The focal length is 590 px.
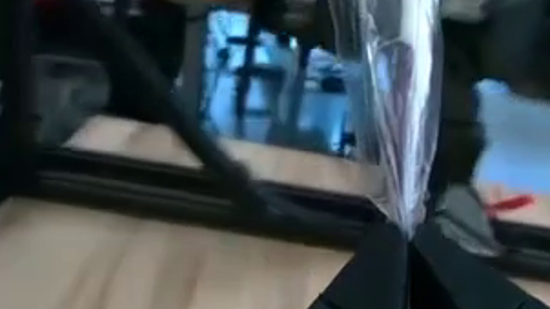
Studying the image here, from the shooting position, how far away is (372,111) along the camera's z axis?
0.348 ft

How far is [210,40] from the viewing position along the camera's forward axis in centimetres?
158.2

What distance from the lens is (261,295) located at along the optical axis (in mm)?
474

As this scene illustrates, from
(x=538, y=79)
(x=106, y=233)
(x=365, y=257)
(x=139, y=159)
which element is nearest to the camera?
(x=365, y=257)

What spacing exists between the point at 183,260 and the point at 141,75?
0.153 meters

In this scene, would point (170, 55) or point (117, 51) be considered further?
point (170, 55)

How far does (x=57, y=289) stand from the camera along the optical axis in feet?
1.501

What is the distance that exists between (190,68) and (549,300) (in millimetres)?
1231

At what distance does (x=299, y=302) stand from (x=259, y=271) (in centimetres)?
4.7

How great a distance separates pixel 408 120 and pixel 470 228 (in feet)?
1.488

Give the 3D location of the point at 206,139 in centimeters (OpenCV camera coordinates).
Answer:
(-5.5, -1.3, 51.2)

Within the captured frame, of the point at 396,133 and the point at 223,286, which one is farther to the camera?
the point at 223,286

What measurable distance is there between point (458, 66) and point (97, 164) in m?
0.421

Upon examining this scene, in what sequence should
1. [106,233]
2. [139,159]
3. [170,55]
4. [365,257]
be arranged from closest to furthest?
[365,257]
[106,233]
[139,159]
[170,55]

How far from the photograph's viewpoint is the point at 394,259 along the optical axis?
87mm

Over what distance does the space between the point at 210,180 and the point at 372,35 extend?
48.3 cm

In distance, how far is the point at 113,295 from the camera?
0.459 metres

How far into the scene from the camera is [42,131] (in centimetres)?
63.4

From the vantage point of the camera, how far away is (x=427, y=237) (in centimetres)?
9.5

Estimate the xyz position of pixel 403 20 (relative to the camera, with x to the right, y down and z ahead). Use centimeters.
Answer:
(2.4, -2.5, 10.7)

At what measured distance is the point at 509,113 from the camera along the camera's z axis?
3.062 meters

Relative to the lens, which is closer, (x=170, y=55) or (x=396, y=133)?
(x=396, y=133)

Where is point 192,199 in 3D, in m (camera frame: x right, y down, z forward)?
(-0.073, 0.040, 0.558)
